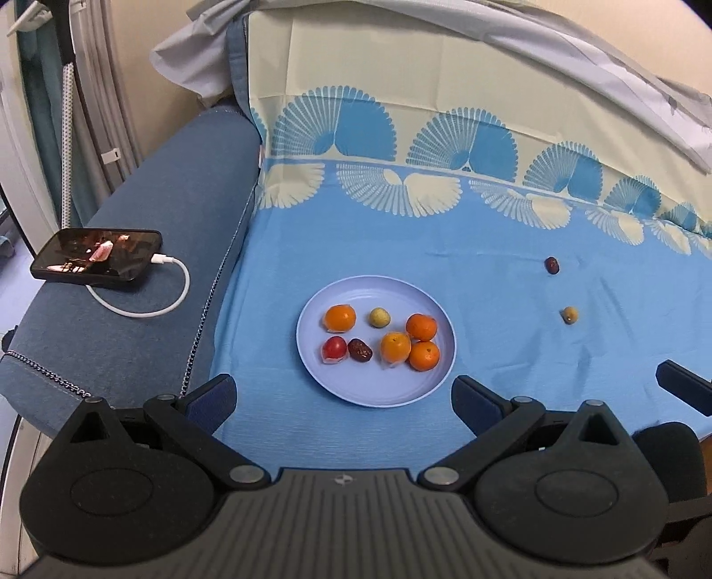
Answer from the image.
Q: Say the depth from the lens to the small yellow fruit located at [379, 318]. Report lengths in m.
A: Approximately 0.42 metres.
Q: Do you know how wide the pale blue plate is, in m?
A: roughly 0.20 metres
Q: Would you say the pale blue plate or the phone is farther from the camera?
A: The more distant is the pale blue plate.
